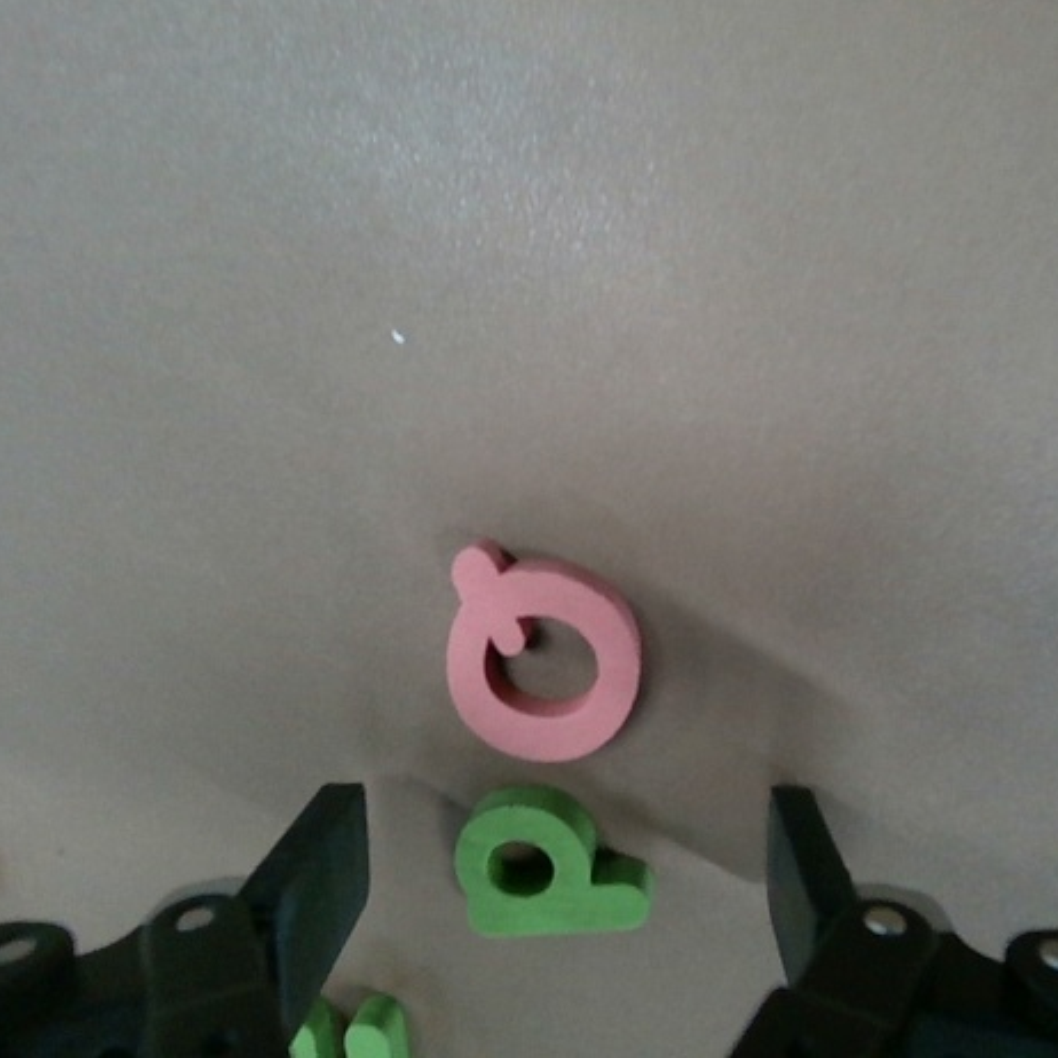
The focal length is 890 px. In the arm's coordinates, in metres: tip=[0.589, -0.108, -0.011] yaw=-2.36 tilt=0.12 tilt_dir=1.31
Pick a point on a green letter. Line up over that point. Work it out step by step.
Green letter: pixel (546, 864)
Where the gripper would land: (565, 853)
Offset right in the picture ≈ -0.004 m
Offset up in the picture ≈ 0.001 m
Picture right, in the arm's axes = (cos(yaw), sin(yaw)) = (cos(-2.36), sin(-2.36)) = (-0.710, -0.704)
Picture up, in the arm's axes = (-sin(yaw), cos(yaw)) = (0.704, -0.710)
Move = offset right · picture right + offset up · picture up = -0.004 · (-0.710, -0.704) + 0.001 · (0.704, -0.710) = (0.004, 0.002) m
Target = tip + move = (0.589, -0.108) + (0.004, 0.002) = (0.593, -0.106) m
Length of the move = √(0.004² + 0.002²) = 0.004 m
Already lined up (within 0.02 m)? 0.004 < 0.02, so yes
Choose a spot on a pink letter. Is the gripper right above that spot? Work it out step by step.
Pink letter: pixel (546, 658)
Where the gripper would land: (565, 853)
Offset right in the picture ≈ -0.002 m
Offset up in the picture ≈ 0.040 m
Picture right, in the arm's axes = (cos(yaw), sin(yaw)) = (cos(-2.36), sin(-2.36)) = (-0.710, -0.704)
Picture up, in the arm's axes = (-sin(yaw), cos(yaw)) = (0.704, -0.710)
Move = offset right · picture right + offset up · picture up = -0.002 · (-0.710, -0.704) + 0.040 · (0.704, -0.710) = (0.030, -0.027) m
Target = tip + move = (0.589, -0.108) + (0.030, -0.027) = (0.619, -0.135) m
Length of the move = √(0.030² + (-0.027)²) = 0.040 m
Lined up (within 0.02 m)? 0.040 ≥ 0.02, so no
